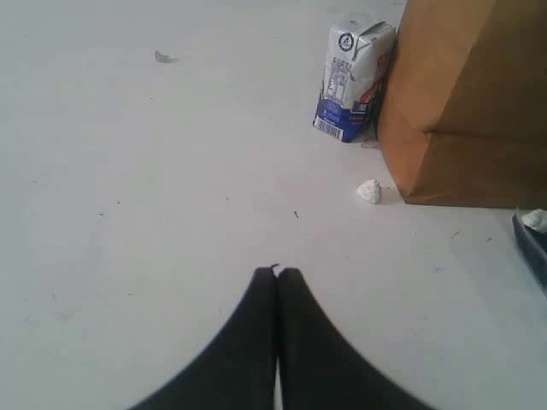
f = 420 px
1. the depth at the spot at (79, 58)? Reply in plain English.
47.6 cm or so.
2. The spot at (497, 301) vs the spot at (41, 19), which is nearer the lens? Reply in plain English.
It's the spot at (497, 301).
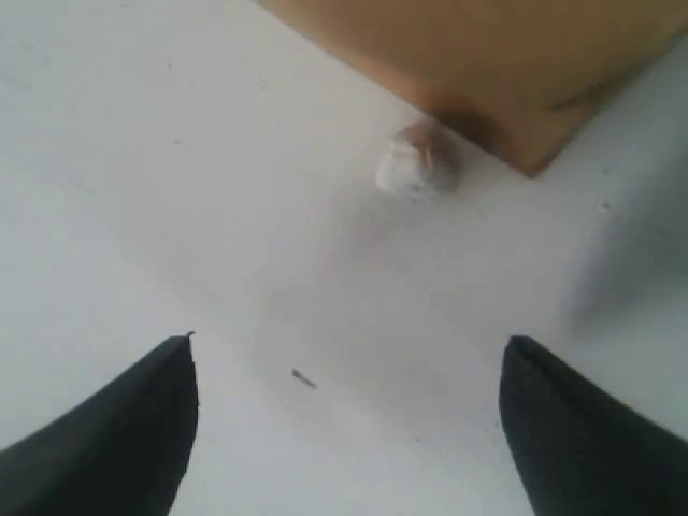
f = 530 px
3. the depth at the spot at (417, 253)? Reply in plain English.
14.1 cm or so.
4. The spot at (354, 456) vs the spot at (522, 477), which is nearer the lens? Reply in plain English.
It's the spot at (522, 477).
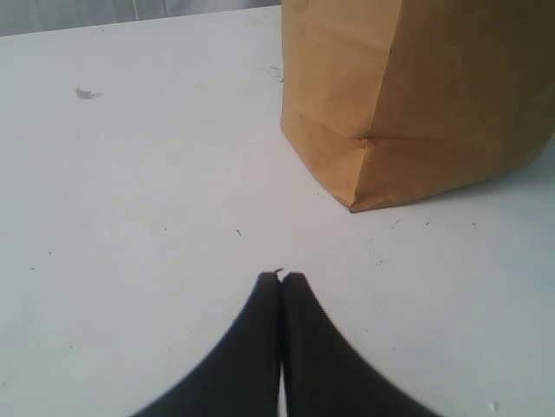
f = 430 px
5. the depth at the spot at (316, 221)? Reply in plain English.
33.5 cm or so.
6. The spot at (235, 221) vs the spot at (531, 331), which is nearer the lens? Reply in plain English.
It's the spot at (531, 331).
